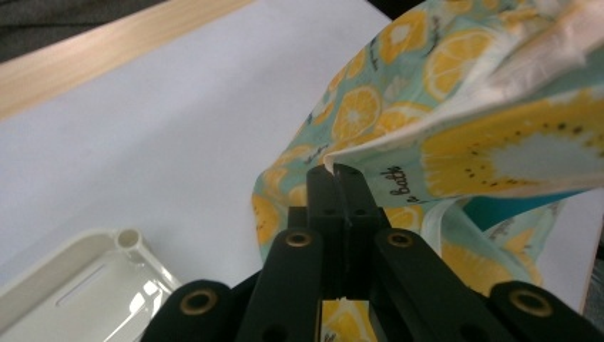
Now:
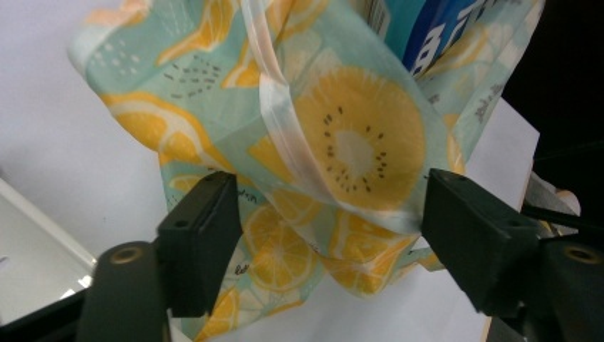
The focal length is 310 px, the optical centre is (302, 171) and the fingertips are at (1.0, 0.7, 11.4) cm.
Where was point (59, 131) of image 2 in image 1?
[185, 215]
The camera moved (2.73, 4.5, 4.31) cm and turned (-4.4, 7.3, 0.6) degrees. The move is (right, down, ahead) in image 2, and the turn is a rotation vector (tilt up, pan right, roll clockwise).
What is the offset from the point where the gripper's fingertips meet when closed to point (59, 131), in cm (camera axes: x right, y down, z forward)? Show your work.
In image 1: (185, 215)
Lens distortion: small
Corrected for the turn = (185, 215) rotated by (4.4, -7.3, -0.6) degrees = (139, 194)
Disparity in x = 139 − 59 = 80 px
Pixels from centre = 139 − 302 = -163 px
Depth = (focal length × move right − pixels from centre × move ahead) ÷ disparity = (310 × 2.73 − (-163) × 4.31) ÷ 80 = (846.3 − (-702.53)) ÷ 80 = 1548.83 ÷ 80 = 19.4 cm
Right of the camera ≈ -15.4 cm
Down from the camera ≈ -2.5 cm
From the fingertips = (right, down, depth) − fingertips = (-15.4, -2.5, 19.4) − (1.0, 0.7, 11.4) = (-16.4, -3.2, 8.0) cm
Between the fingers? no
